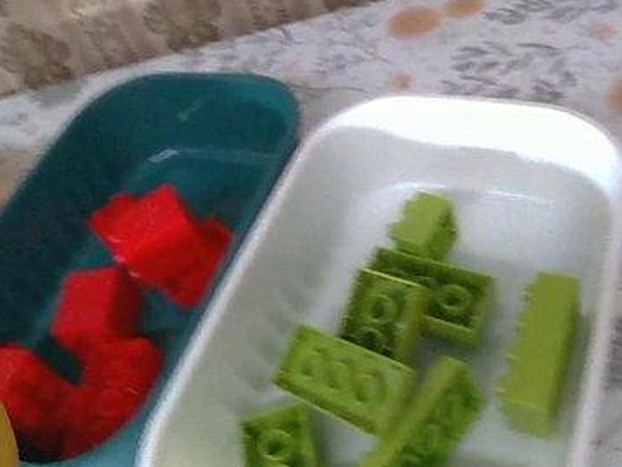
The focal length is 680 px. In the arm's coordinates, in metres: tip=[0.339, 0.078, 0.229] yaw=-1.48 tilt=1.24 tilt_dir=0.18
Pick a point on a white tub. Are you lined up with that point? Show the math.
White tub: pixel (593, 174)
Spot straight below the gripper: below the image
Gap right in the image ≈ 0.082 m
Gap up in the image ≈ 0.187 m
Image right, in the arm's axes = (cos(yaw), sin(yaw)) = (cos(-1.48), sin(-1.48)) = (0.091, -0.996)
Image up, in the arm's axes = (-sin(yaw), cos(yaw)) = (0.996, 0.091)
Move = gap right · image right + gap up · image up = 0.082 · (0.091, -0.996) + 0.187 · (0.996, 0.091) = (0.194, -0.065) m
Goal = tip + move = (0.339, 0.078) + (0.194, -0.065) = (0.533, 0.013) m
Length of the move = √(0.194² + (-0.065)²) = 0.205 m
Lined up (within 0.02 m)? 0.205 ≥ 0.02, so no
